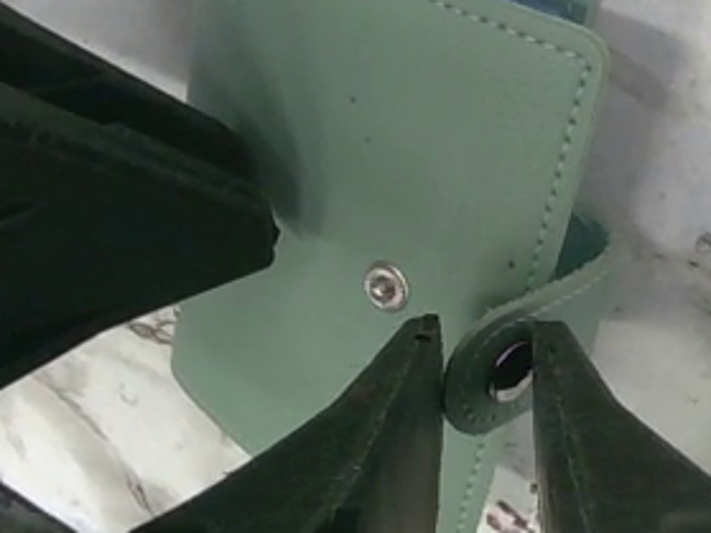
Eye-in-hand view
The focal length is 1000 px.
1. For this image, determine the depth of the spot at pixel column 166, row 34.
20.8 cm
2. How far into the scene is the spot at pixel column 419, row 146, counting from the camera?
15.3 cm
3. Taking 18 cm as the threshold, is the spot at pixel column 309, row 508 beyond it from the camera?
No
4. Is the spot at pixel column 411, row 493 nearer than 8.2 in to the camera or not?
Yes
